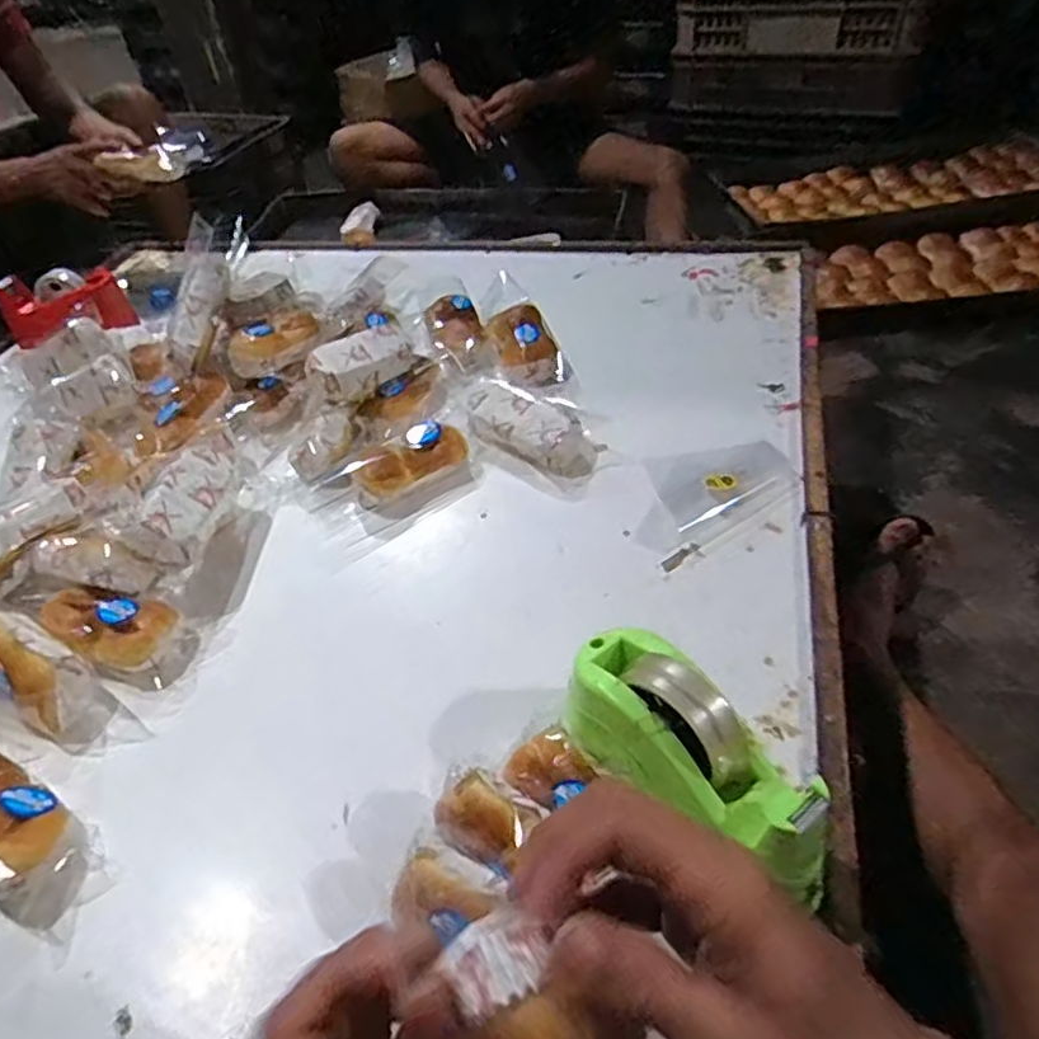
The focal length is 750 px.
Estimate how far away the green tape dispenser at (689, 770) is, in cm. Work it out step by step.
Edges: (572, 667), (828, 834)
Real span: about 20.5 cm
Apparent span = sqrt((828 - 572)^2 + (834 - 667)^2) = 306 px
Depth = focal length * real span / apparent span = 750 * 20.5 / 306 = 50.2 cm
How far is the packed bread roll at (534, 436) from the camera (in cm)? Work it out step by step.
Edges: (466, 391), (597, 468)
Real span: about 17.3 cm
Apparent span = sqrt((597 - 466)^2 + (468 - 391)^2) = 152 px
Depth = focal length * real span / apparent span = 750 * 17.3 / 152 = 85.4 cm
